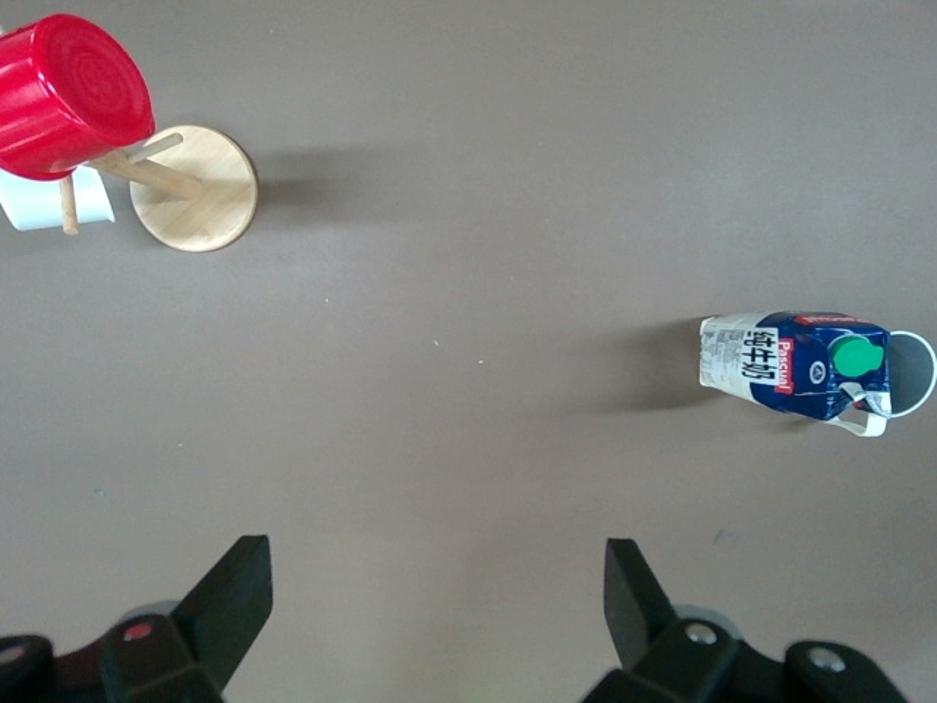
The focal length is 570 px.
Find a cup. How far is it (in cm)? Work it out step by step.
Pixel: (914, 368)
Edge pixels: (912, 333), (912, 412)
Apparent size = 412 − 333 = 79 px
True size ≈ 7.6 cm
Depth = focal length × true size / apparent size = 570 × 7.6 / 79 = 54.8 cm
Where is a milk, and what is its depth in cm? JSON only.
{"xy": [791, 368], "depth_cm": 46.3}
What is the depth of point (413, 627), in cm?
66.1
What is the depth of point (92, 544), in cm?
63.6
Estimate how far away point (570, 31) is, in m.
0.573
